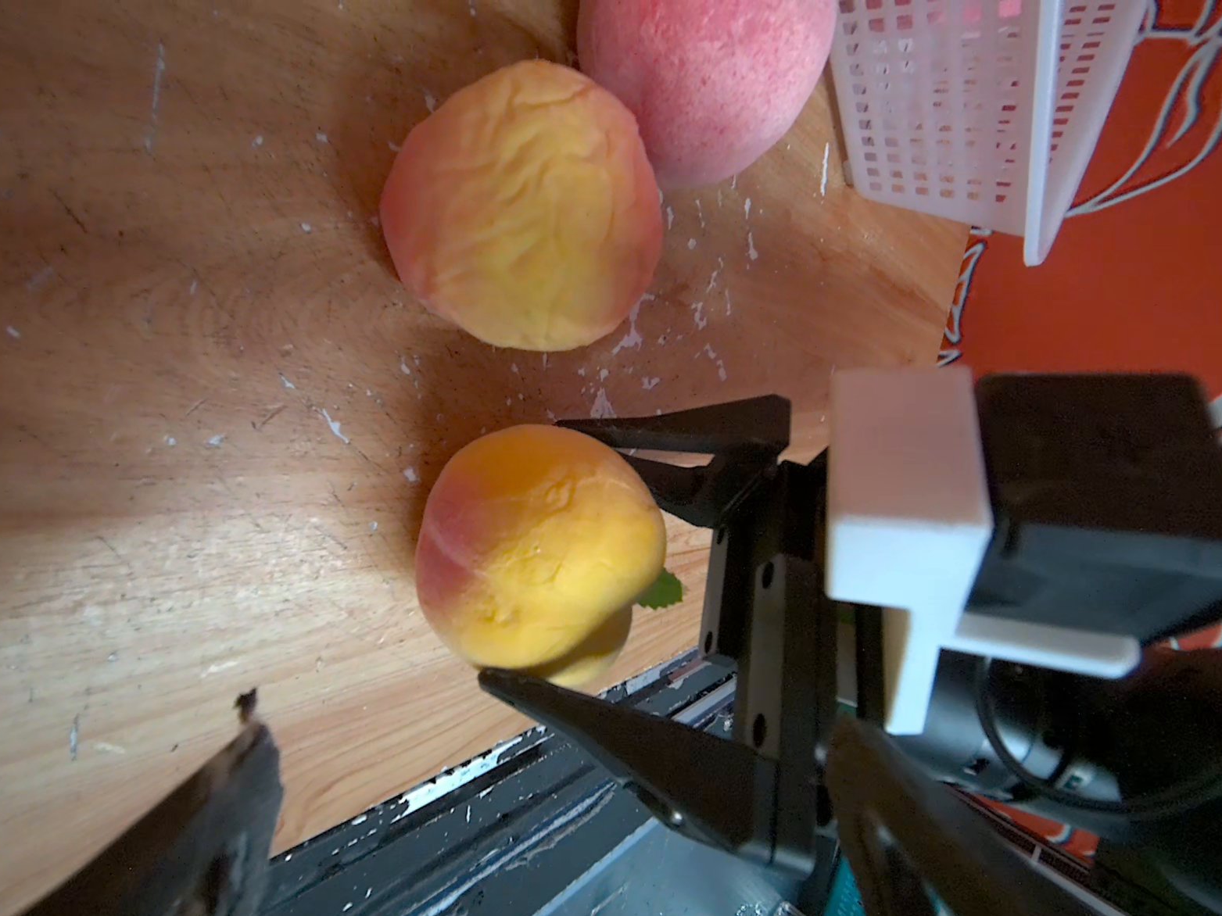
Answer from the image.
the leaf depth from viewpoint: 6.8 in
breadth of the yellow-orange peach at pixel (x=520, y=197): 2.8 in
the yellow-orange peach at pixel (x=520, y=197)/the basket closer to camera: the yellow-orange peach
